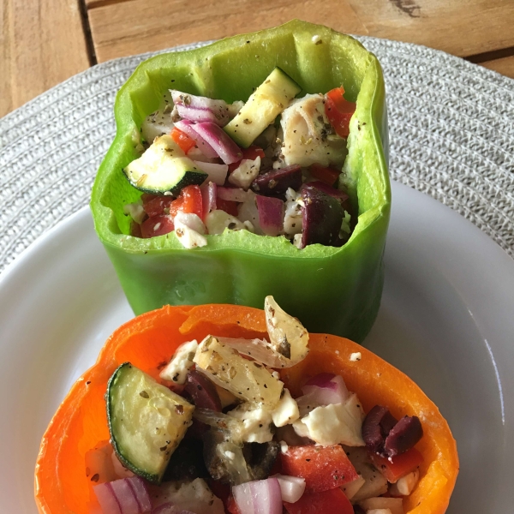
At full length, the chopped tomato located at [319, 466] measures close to 1.9 centimetres.
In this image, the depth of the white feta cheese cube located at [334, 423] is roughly 22.8 centimetres.
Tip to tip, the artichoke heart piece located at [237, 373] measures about 2.4 centimetres.
